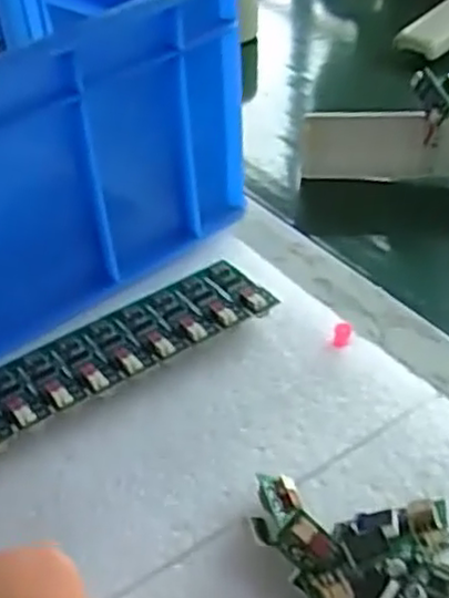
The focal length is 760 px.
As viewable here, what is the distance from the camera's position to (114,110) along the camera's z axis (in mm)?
329

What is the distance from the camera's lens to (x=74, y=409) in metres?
0.297

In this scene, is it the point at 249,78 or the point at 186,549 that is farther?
the point at 249,78

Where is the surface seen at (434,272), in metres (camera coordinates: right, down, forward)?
(0.142, -0.017, 0.519)

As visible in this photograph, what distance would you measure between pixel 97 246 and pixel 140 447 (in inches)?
4.59

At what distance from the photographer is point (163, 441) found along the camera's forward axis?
289mm

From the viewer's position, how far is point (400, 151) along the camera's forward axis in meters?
0.486

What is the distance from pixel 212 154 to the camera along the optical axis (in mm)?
381

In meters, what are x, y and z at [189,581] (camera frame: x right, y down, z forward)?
(-0.012, 0.094, 0.243)

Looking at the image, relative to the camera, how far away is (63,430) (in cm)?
29.4

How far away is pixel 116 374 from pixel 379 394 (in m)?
0.107

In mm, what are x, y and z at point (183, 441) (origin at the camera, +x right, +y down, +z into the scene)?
(-16, 55, 289)

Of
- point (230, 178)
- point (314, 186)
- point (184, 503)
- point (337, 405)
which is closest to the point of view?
point (184, 503)

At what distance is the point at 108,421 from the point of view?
0.298m

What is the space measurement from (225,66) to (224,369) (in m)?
0.136

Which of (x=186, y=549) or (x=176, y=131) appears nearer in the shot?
(x=186, y=549)

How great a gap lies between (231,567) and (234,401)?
0.253 ft

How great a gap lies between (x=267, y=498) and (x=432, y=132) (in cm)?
29.3

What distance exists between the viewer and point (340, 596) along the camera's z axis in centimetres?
21.4

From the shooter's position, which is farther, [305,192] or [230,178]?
[305,192]

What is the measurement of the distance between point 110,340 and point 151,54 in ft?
0.395

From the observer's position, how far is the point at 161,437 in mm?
290

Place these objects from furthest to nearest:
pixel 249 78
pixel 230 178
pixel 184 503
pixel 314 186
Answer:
pixel 249 78, pixel 314 186, pixel 230 178, pixel 184 503
